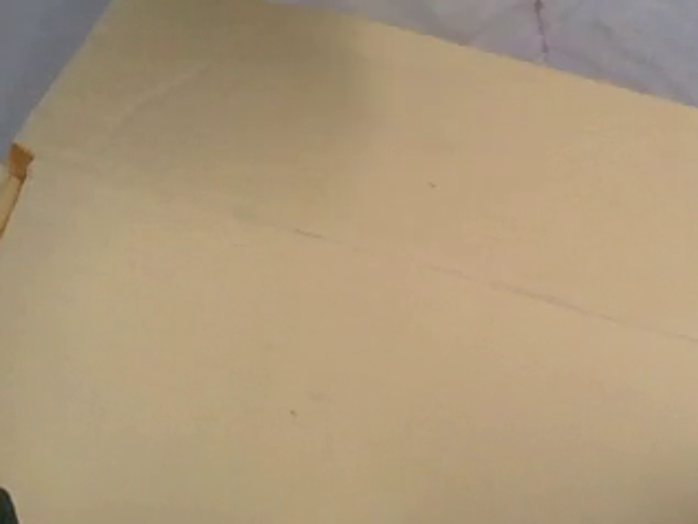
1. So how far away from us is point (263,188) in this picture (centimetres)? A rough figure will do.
Point (263,188) sits about 12 centimetres away.
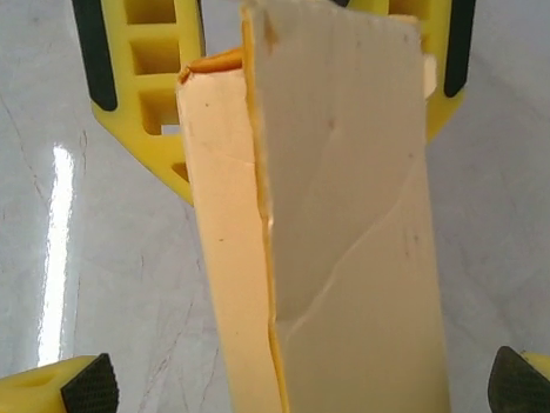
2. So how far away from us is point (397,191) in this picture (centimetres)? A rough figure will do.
Point (397,191) sits about 7 centimetres away.
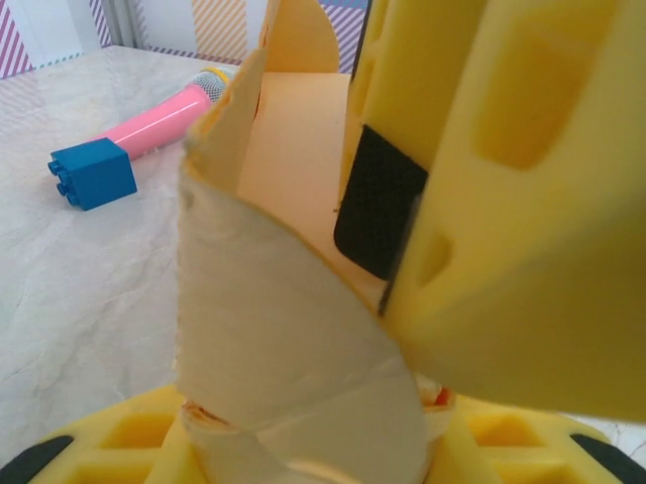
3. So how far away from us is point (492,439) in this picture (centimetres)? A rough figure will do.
Point (492,439) sits about 7 centimetres away.
